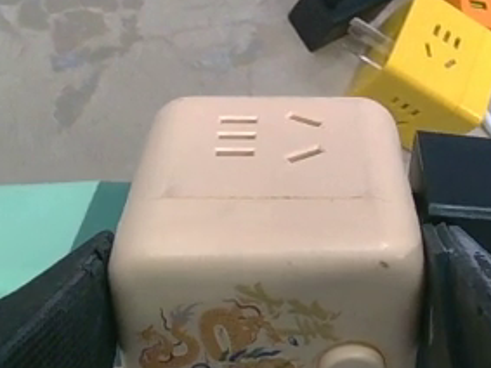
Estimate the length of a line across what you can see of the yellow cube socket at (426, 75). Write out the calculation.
Real size ≈ 6.3 cm
Edge pixels: (383, 47), (485, 113)
Size in pixels = sqrt((485 - 383)^2 + (113 - 47)^2) = 121 px
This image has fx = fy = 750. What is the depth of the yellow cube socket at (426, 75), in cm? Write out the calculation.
Depth = focal length * real size / size in pixels = 750 * 6.3 / 121 = 39.0 cm
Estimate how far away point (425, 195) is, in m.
0.15
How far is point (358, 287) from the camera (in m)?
0.13
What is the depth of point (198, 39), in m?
0.40
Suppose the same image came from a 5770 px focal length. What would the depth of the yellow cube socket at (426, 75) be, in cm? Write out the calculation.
Depth = focal length * real size / size in pixels = 5770 * 6.3 / 121 = 300.4 cm
